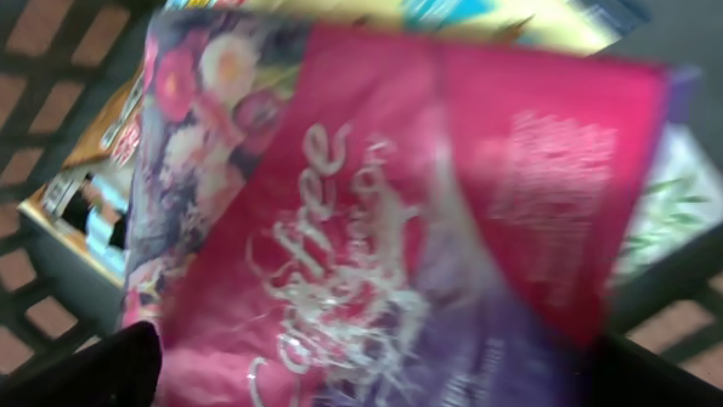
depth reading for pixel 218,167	9.3cm
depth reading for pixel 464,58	8.5cm
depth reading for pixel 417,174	8.6cm
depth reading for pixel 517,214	8.3cm
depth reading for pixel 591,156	8.1cm
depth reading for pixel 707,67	14.9cm
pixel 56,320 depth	18.9cm
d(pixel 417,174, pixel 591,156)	3.6cm
